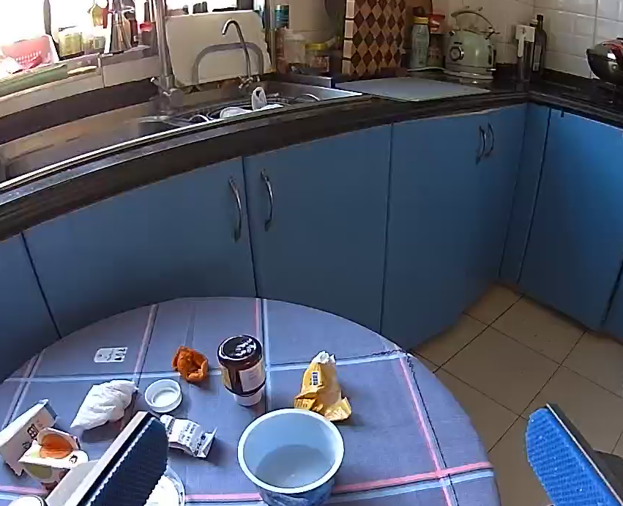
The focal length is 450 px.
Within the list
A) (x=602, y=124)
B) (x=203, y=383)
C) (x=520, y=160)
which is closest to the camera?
(x=203, y=383)

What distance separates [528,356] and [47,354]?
1343mm

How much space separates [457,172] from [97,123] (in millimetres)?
929

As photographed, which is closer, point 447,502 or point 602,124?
point 447,502

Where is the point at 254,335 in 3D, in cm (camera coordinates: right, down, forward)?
(-7.1, 10.0, 54.4)

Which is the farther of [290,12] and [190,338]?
[290,12]

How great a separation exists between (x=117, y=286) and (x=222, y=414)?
1.057 ft

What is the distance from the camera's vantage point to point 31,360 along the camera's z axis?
50.0 cm

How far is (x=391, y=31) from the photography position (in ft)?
4.370

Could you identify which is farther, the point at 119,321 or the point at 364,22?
the point at 364,22

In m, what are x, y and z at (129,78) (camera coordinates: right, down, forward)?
(-0.472, -0.451, 1.032)

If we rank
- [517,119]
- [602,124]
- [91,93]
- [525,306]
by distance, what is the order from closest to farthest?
[91,93]
[602,124]
[517,119]
[525,306]

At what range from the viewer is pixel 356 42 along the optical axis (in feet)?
4.034

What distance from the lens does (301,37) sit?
1239 mm

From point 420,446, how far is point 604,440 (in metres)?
0.991

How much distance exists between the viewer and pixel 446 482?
34.8 centimetres

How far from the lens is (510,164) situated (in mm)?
1358

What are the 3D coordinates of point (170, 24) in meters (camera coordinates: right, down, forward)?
(-0.356, -0.568, 0.977)

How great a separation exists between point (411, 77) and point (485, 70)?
0.339 metres

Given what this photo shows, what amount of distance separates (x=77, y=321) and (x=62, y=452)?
31.4cm

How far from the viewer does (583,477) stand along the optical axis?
74 mm

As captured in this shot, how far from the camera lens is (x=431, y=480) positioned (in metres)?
0.352

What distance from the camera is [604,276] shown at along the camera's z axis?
1.277 metres
